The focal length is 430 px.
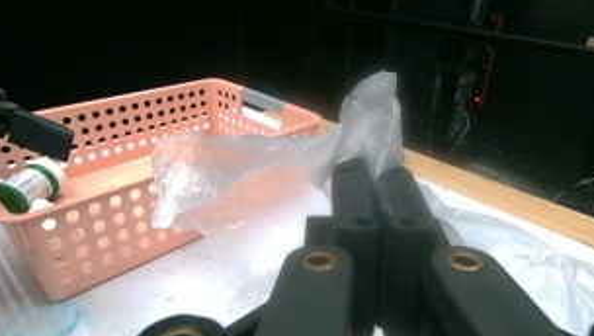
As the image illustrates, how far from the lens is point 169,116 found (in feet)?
1.826

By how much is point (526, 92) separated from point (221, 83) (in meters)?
1.516

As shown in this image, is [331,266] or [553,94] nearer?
[331,266]

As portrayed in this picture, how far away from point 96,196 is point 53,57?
83.0cm

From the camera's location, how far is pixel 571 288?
0.311 metres

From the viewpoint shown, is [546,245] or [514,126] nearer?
[546,245]

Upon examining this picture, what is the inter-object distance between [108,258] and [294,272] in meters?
0.315

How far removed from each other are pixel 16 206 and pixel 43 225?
135mm

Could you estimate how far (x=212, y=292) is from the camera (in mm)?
336

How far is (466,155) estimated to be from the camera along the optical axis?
189.5cm

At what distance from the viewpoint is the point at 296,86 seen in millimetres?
1596

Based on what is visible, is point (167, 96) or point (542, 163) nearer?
point (167, 96)

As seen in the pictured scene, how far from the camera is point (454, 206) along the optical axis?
443 millimetres

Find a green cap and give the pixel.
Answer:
(6, 196)

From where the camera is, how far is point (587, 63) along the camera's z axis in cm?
87.8

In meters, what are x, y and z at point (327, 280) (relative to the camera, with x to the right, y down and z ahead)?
(0.005, 0.018, 0.066)

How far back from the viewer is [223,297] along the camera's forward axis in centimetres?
32.9

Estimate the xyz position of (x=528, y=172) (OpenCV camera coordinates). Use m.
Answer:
(0.978, 0.020, 1.711)
